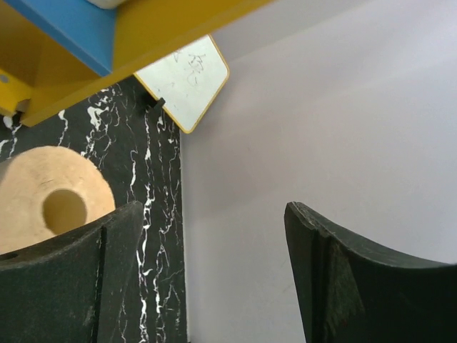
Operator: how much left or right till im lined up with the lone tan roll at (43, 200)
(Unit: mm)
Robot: 133 to the left
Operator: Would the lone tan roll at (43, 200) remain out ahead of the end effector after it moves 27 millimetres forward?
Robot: Yes
